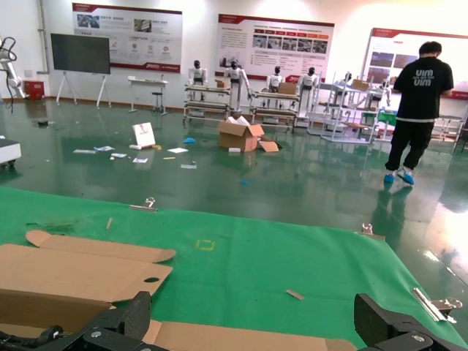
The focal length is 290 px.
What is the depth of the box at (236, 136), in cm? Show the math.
Real span ≈ 58.5 cm
Edges: (219, 135), (257, 139)
Span in the image = sqrt((257 - 219)^2 + (139 - 135)^2) = 38 px
Depth = focal length * real span / span in the image = 290 * 58.5 / 38 = 446.4 cm
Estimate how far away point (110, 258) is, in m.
0.55
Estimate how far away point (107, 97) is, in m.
6.28
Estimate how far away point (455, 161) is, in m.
4.38
